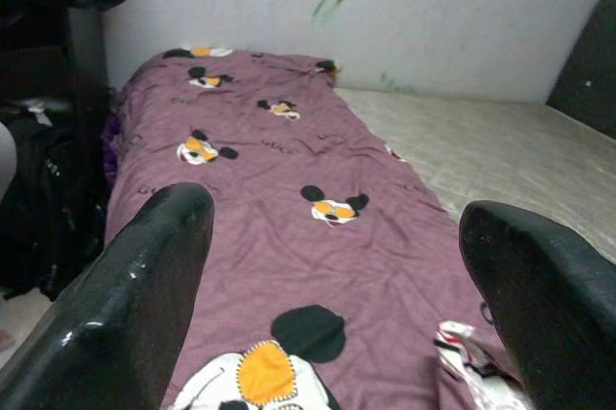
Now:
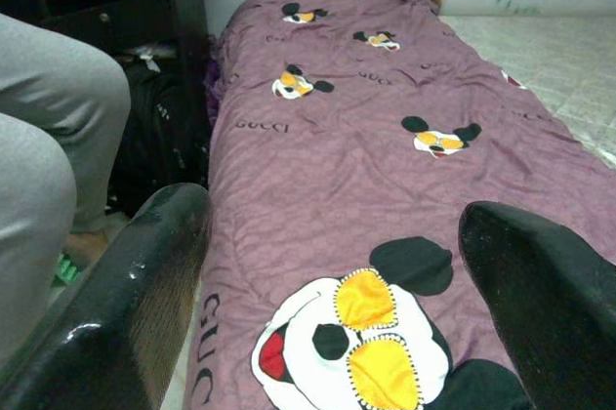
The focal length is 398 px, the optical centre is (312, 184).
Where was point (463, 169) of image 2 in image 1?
[354, 237]
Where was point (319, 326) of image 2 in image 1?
[222, 404]
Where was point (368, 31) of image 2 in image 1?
[271, 100]
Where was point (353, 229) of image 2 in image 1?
[256, 300]
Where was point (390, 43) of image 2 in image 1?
[291, 113]
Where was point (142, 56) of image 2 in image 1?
[31, 108]
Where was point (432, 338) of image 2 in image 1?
[328, 404]
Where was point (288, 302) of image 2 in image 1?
[191, 382]
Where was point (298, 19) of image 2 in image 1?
[204, 82]
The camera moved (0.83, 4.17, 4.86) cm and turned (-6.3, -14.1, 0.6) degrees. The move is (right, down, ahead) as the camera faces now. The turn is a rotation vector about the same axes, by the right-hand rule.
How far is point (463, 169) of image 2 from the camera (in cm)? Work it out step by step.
In image 1: (354, 237)
Lens distortion: small
Without the rotation = (354, 237) rotated by (6.3, 14.1, -0.6) degrees = (457, 194)
Parallax in y = 194 - 169 = 25 px
Pixels from centre = 194 - 184 = 10 px
Depth = (focal length * move down - pixels from centre * move ahead) / parallax = (398 * 4.17 - 10 * 4.86) / 25 = (1659.66 - 48.6) / 25 = 1611.06 / 25 = 64.4 cm
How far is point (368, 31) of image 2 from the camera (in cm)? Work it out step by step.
In image 1: (271, 100)
Lens distortion: small
Without the rotation = (271, 100) rotated by (6.3, 14.1, -0.6) degrees = (369, 52)
Parallax in y = 52 - 31 = 21 px
Pixels from centre = 52 - 184 = -132 px
Depth = (focal length * move down - pixels from centre * move ahead) / parallax = (398 * 4.17 - (-132) * 4.86) / 21 = (1659.66 - (-641.52)) / 21 = 2301.18 / 21 = 109.6 cm
